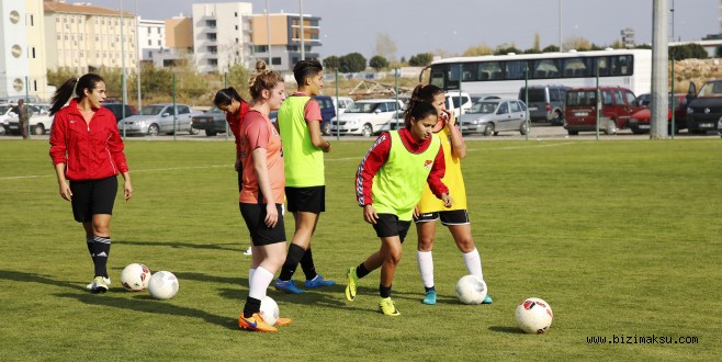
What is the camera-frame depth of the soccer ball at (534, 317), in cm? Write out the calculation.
Edges: (514, 315), (553, 315)
Physical span parallel to the image plane ≈ 27.3 cm
Span in pixels = 553 - 514 = 39 px
Focal length ≈ 1040 px
Distance = focal length × physical span / span in pixels = 1040 × 27.3 / 39 = 728.0 cm
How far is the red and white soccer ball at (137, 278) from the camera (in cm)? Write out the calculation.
Edges: (120, 276), (150, 276)
Physical span parallel to the image plane ≈ 26.8 cm
Span in pixels = 150 - 120 = 30 px
Distance = focal length × physical span / span in pixels = 1040 × 26.8 / 30 = 929.1 cm
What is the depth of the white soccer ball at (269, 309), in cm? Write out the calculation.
Edges: (269, 296), (269, 325)
Physical span parallel to the image plane ≈ 20.7 cm
Span in pixels = 325 - 296 = 29 px
Distance = focal length × physical span / span in pixels = 1040 × 20.7 / 29 = 742.3 cm
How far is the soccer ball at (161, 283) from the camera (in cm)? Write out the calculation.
Edges: (147, 285), (179, 285)
Physical span parallel to the image plane ≈ 26.5 cm
Span in pixels = 179 - 147 = 32 px
Distance = focal length × physical span / span in pixels = 1040 × 26.5 / 32 = 861.2 cm
